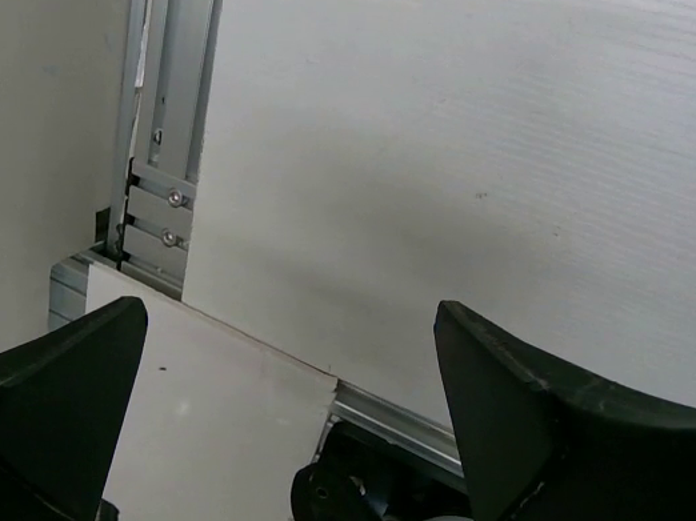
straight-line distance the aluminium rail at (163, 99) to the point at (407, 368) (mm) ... 217
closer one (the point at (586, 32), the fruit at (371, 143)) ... not in frame
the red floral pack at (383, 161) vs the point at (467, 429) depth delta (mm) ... can't see any red floral pack
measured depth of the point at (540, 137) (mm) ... 237
